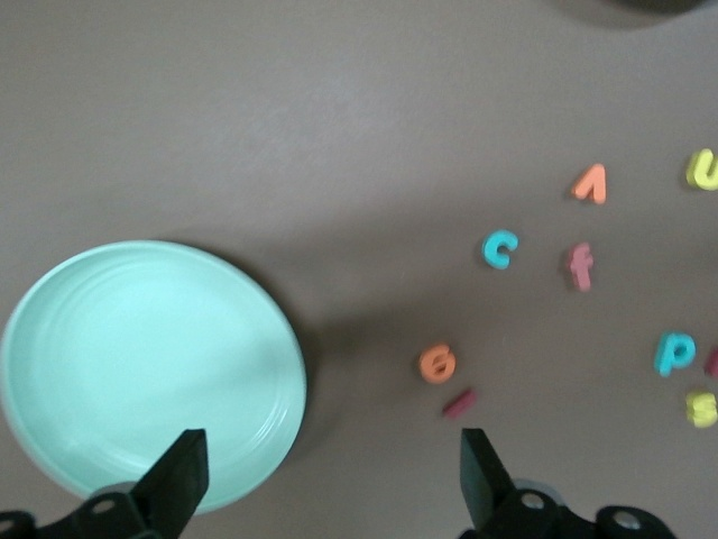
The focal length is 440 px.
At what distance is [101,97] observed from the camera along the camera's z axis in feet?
0.898

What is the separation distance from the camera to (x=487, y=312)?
0.320 metres

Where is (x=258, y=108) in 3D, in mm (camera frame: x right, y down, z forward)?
(-67, -108, 281)

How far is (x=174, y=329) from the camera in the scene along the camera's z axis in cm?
30.1

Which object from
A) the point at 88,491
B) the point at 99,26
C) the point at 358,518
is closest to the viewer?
the point at 99,26

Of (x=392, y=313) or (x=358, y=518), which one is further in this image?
(x=358, y=518)

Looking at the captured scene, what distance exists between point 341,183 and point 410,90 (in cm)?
7.6

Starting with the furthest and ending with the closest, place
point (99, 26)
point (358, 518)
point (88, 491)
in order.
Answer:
point (358, 518) > point (88, 491) > point (99, 26)

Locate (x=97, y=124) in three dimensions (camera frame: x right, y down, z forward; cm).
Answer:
(-17.1, -9.7, 27.7)

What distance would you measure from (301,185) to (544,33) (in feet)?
0.621

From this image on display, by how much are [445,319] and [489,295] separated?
0.036 m

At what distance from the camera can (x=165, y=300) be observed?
11.64 inches

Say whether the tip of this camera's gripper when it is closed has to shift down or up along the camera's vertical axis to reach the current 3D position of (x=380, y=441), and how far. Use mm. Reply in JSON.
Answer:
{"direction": "down", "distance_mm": 67}

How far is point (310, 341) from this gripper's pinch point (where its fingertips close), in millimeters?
154

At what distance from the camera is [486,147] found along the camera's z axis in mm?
296

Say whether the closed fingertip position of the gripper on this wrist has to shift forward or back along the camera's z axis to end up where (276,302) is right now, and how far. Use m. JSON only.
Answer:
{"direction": "forward", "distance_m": 0.143}

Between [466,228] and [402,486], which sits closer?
[466,228]

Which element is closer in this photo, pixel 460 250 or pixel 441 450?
pixel 460 250

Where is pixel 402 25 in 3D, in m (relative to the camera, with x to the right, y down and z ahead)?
(0.025, -0.160, 0.277)

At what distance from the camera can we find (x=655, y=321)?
330 millimetres

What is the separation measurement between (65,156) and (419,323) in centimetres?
26.2

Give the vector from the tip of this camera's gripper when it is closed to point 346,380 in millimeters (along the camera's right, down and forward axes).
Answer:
(-2, 16, 159)

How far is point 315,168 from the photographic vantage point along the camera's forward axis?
29.1 centimetres

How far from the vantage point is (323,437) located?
1.090ft

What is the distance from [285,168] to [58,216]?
0.154m

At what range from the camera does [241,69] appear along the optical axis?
27.6cm

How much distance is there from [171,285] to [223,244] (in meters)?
0.045
